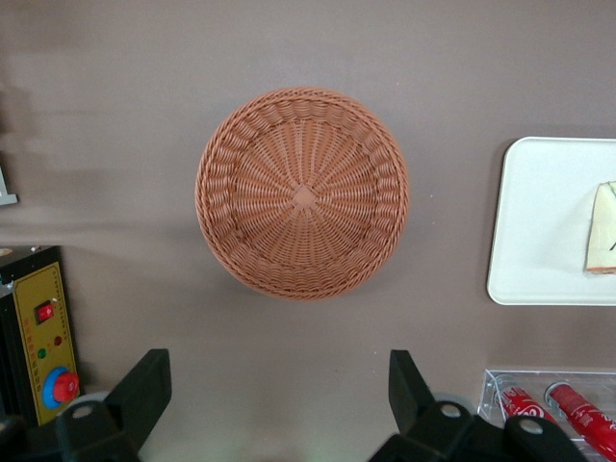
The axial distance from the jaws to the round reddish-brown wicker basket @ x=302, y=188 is 0.407 m.
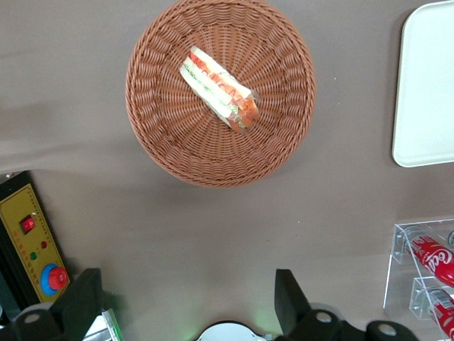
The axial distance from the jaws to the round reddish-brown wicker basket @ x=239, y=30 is 0.340 m.
